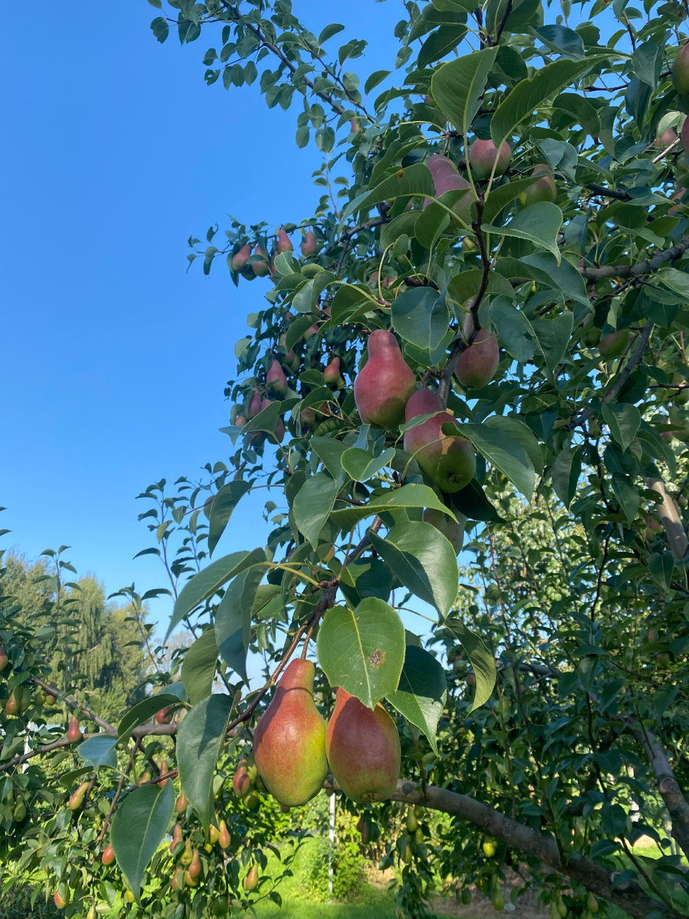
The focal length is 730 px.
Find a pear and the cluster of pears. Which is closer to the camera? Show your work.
Pear: pixel (292, 739), depth: about 49.6 cm
Cluster of pears: pixel (410, 403), depth: about 58.5 cm
Comparison: 49.6 < 58.5
Closer to the camera: pear
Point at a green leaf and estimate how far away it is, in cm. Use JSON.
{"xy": [202, 752], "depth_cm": 45.3}
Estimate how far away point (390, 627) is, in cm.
42.0
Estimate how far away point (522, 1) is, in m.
0.62
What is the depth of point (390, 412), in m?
0.61
